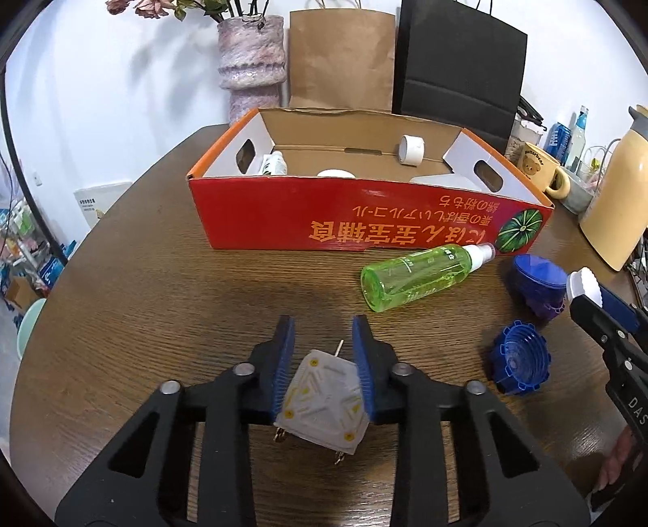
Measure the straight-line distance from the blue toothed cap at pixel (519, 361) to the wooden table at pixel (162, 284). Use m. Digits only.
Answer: 0.282
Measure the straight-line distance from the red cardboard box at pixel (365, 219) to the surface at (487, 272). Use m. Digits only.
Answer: 0.129
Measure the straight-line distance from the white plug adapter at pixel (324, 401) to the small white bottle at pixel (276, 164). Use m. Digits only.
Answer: 0.232
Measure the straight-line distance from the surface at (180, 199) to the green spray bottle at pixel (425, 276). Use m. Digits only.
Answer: 0.273
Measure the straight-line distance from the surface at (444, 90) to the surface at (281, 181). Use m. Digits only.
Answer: 0.400
